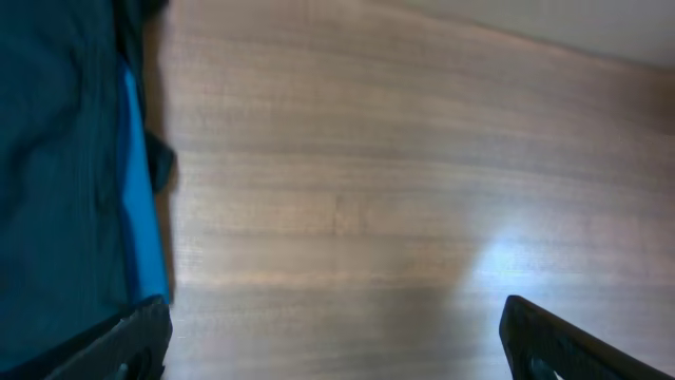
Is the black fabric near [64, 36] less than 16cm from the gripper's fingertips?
No
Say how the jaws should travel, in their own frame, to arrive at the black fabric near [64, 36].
22.5cm left, 6.4cm up, 23.6cm forward
